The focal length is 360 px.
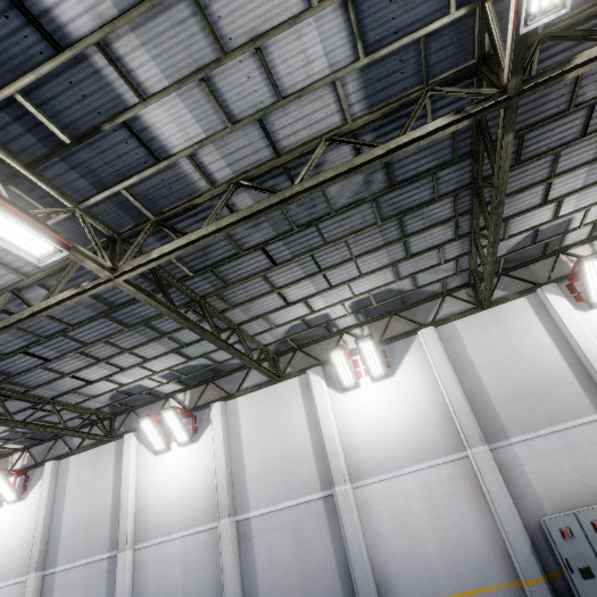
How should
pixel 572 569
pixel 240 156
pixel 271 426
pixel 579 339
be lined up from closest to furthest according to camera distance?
pixel 240 156, pixel 572 569, pixel 579 339, pixel 271 426

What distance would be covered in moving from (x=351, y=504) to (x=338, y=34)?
11.1 meters

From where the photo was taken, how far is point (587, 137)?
789 cm

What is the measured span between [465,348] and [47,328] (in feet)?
39.7

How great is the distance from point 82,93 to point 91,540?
579 inches

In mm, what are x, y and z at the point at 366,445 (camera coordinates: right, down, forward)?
(2157, 4599, 11141)

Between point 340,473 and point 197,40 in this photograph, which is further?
point 340,473

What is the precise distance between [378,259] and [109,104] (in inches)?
279

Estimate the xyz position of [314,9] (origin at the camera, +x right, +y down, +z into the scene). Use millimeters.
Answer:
(237, -3990, 5161)

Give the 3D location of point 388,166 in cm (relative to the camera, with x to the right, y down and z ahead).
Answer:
(189, -274, 758)

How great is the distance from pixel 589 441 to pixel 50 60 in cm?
1352

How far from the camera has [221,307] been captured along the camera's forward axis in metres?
10.8

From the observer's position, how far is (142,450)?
14.2 meters

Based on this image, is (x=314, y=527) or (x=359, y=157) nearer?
(x=359, y=157)

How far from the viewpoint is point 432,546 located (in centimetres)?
933

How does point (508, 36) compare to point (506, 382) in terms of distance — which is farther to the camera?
point (506, 382)

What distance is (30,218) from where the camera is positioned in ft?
18.2

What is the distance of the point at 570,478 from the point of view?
8.86 m

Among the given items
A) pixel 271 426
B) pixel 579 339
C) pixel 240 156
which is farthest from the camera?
pixel 271 426

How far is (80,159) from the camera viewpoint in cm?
641

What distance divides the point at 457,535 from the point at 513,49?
34.9ft

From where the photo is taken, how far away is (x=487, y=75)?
5.92 metres

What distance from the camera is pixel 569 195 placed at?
30.8 feet
